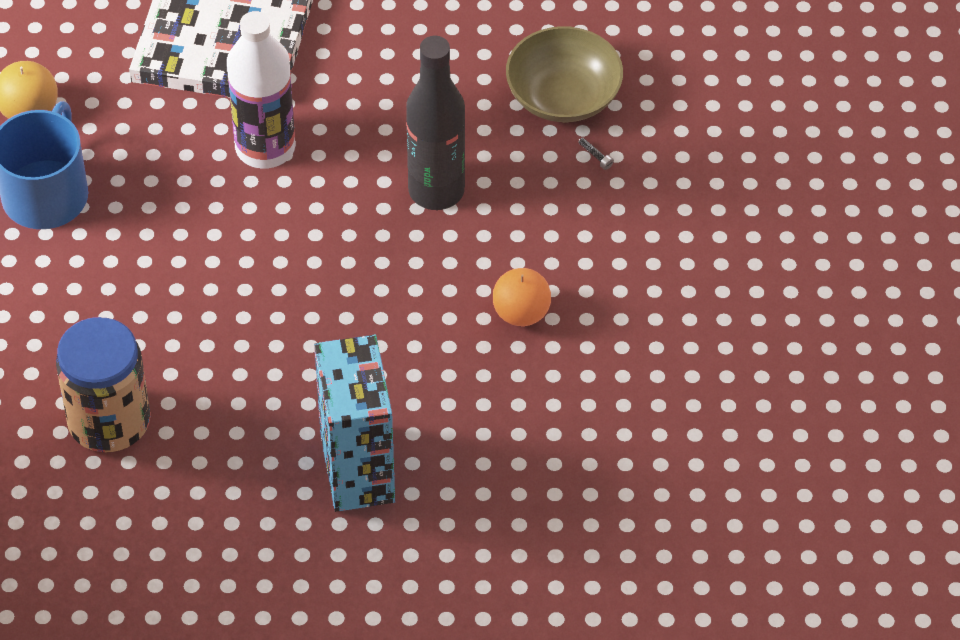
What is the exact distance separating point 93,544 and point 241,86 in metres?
0.506

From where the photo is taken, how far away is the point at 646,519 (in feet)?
10.020

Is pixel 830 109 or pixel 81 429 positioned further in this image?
pixel 830 109

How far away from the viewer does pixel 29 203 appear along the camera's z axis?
3.219 m

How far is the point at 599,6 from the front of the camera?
3.435 metres

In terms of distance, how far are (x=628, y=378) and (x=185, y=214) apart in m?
0.506

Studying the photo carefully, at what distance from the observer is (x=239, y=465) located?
10.132 ft

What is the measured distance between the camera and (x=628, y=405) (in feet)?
10.273

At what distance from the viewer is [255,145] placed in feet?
10.733

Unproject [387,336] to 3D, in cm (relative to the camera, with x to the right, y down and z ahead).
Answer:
(-9.5, 1.7, 317.9)

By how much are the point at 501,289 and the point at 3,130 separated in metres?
0.549

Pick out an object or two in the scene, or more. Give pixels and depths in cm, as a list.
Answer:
- mug (42,168): 329.6 cm
- bowl (564,73): 337.4 cm

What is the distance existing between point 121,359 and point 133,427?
0.097 meters

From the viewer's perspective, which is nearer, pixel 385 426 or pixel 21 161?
pixel 385 426

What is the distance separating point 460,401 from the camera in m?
3.133

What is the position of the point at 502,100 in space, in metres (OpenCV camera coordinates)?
(0.024, -0.238, 3.358)

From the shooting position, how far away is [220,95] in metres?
3.358
